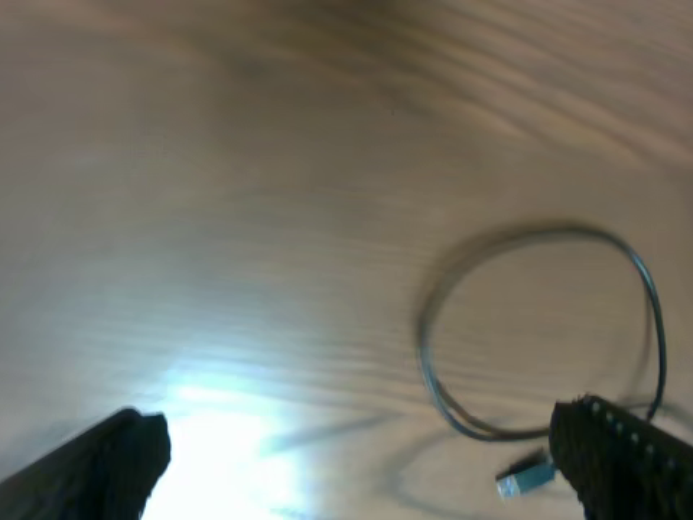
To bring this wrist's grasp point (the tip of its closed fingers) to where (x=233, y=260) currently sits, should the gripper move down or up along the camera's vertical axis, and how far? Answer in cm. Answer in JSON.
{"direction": "up", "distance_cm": 3.4}

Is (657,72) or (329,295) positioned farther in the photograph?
(657,72)

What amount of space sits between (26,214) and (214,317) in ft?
0.335

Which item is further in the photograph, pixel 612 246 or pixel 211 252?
pixel 612 246

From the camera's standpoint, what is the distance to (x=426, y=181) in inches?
10.90

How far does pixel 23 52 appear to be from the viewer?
0.219 m

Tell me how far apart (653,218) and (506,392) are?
16.1 centimetres

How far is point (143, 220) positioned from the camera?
0.241m

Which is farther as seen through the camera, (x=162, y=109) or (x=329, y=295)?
(x=329, y=295)

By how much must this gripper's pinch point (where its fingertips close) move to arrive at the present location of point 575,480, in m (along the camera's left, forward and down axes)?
(-0.042, -0.008, 0.008)

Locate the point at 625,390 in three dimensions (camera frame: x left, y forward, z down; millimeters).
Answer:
(-204, 335, 96)

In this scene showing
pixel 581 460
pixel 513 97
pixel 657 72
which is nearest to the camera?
pixel 581 460

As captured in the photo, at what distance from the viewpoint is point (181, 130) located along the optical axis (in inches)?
9.45

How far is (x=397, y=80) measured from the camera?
0.870 ft

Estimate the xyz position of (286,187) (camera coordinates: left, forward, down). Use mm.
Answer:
(33, 257, -40)

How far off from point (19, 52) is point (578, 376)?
0.375 metres

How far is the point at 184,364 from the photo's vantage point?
0.255m

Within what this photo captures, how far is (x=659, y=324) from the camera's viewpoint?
13.18 inches

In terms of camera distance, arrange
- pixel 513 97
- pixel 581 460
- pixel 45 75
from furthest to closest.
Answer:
pixel 513 97 → pixel 45 75 → pixel 581 460

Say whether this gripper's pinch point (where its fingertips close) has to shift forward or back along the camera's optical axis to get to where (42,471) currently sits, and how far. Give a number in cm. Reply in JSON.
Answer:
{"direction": "back", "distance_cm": 3.1}

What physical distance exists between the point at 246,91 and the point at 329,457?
215 millimetres

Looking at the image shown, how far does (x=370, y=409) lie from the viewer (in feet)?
0.937

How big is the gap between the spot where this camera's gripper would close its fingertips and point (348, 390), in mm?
191

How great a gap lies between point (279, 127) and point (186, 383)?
14.7cm

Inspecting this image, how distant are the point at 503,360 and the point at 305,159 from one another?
181mm

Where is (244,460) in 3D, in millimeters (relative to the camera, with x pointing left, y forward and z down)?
(58, 270, 115)

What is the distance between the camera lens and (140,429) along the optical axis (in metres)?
0.088
